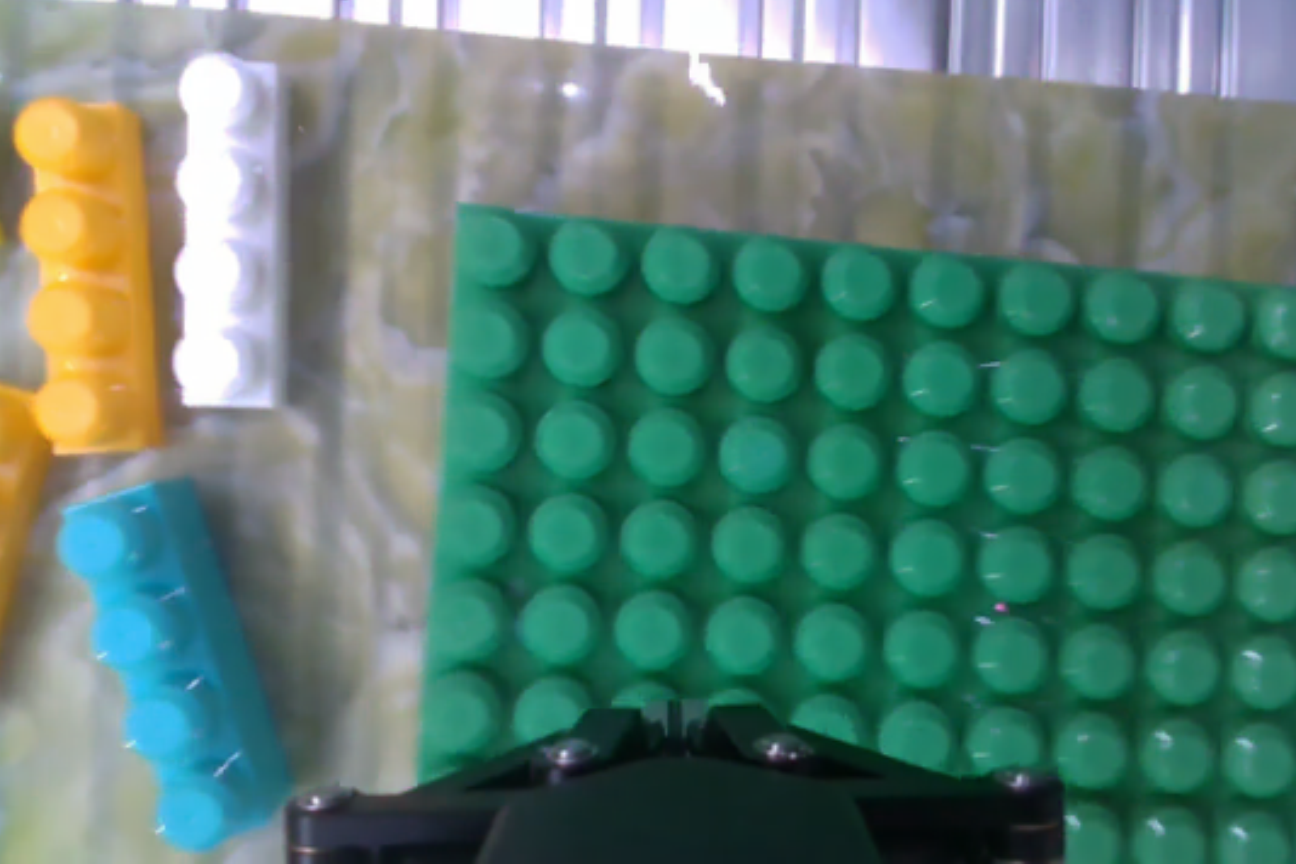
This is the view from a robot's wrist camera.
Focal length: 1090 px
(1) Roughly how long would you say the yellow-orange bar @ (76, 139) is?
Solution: 12.1cm
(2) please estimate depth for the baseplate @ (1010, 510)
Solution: 38.9cm
